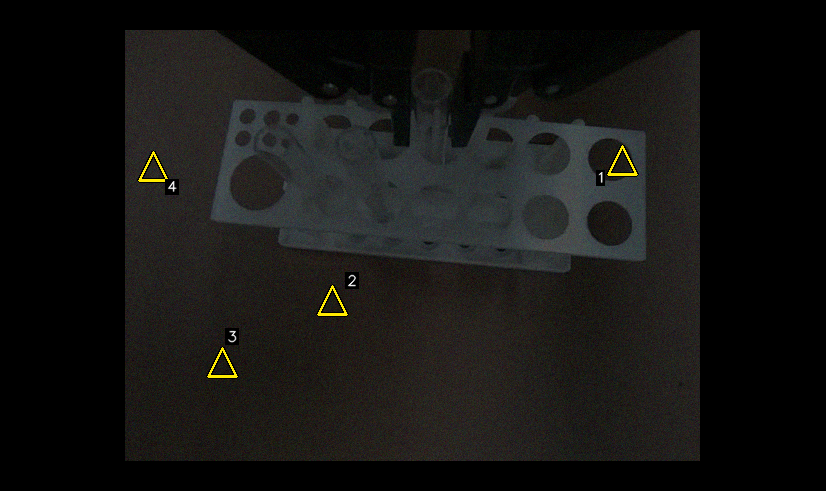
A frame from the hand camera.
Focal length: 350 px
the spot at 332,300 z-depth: 0.266 metres
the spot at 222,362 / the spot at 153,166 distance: 0.171 metres
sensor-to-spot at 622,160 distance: 0.280 metres
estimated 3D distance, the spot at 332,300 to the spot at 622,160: 0.257 metres
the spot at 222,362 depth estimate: 0.260 metres
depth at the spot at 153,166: 0.287 metres
